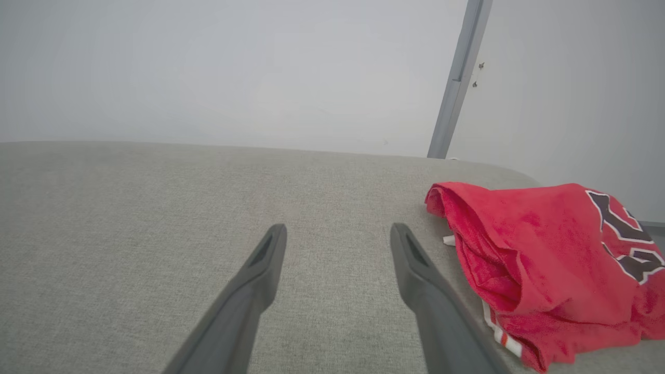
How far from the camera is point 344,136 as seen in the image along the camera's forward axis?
0.612 m

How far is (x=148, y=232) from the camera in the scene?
0.251 m

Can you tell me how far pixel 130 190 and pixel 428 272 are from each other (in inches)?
14.44

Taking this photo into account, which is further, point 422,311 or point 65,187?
point 65,187

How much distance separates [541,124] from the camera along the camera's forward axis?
2.101 feet

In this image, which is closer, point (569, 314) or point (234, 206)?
point (569, 314)

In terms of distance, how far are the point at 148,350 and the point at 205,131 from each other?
52.9 cm

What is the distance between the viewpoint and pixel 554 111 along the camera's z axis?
2.041 feet

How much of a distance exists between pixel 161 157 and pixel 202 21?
0.281 m

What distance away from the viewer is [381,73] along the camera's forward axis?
20.96 inches

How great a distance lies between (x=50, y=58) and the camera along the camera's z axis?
20.05 inches

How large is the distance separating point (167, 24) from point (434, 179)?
1.850ft

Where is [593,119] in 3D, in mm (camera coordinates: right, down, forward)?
(669, -178, 626)

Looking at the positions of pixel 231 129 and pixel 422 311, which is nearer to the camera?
pixel 422 311

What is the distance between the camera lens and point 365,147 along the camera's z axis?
0.626 metres

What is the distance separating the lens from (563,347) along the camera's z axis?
0.565 ft

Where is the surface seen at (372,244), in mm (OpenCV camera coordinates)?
(41, 56, 254)

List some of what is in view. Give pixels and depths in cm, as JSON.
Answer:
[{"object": "garment", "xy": [540, 260], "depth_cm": 18.8}]
